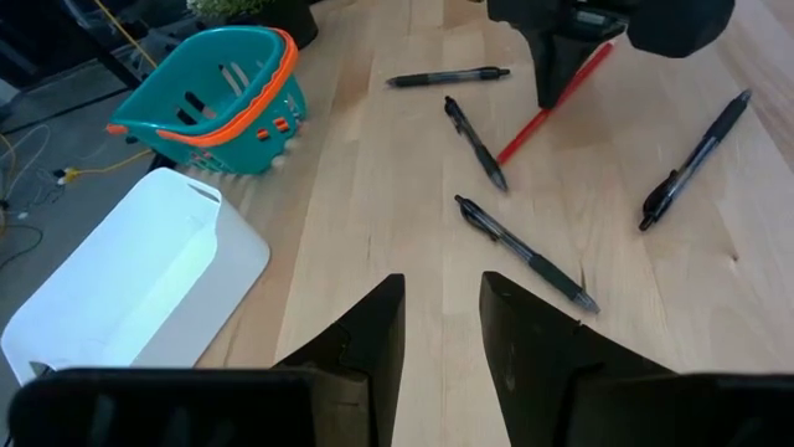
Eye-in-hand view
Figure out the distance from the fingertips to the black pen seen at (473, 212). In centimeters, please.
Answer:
around 21.9 cm
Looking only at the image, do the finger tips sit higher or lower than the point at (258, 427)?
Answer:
higher
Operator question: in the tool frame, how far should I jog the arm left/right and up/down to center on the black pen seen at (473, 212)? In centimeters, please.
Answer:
4.7 cm right / 4.3 cm down
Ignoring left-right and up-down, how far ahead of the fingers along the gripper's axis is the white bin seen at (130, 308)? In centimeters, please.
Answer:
around 26.5 cm
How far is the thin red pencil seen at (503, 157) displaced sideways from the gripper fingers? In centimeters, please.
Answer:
7.7 cm right
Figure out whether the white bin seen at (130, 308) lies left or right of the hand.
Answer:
left
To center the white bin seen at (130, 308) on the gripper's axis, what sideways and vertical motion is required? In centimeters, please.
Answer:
29.3 cm left / 16.5 cm down
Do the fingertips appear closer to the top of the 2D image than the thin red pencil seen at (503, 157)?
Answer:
no
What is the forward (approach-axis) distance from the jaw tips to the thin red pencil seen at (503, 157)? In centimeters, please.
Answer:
around 25.2 cm
